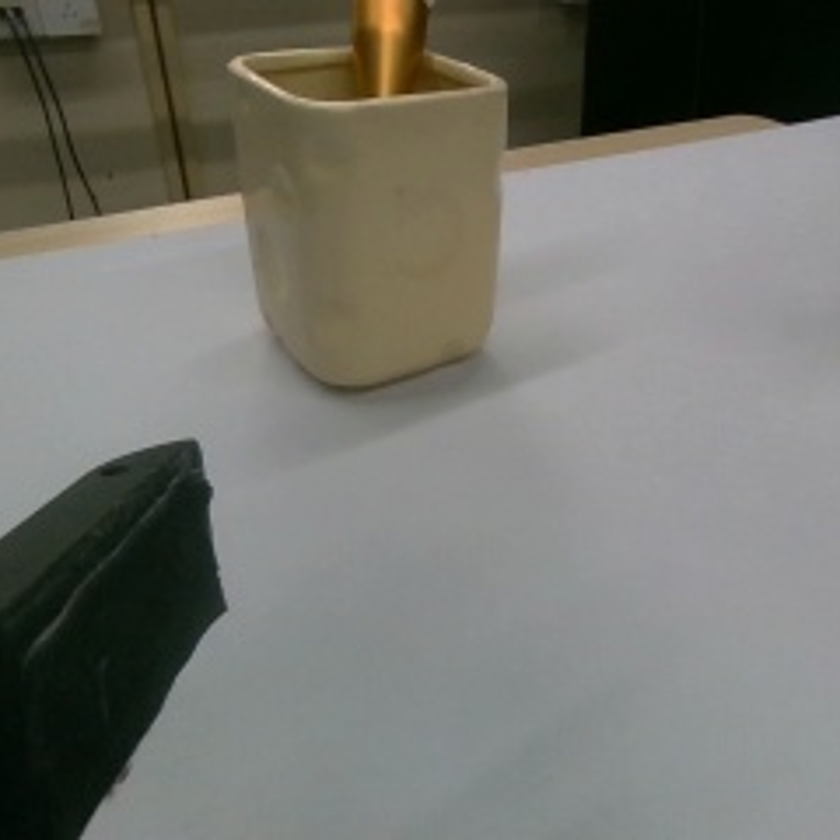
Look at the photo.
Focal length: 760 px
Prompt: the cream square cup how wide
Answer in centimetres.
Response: 9.4 centimeters

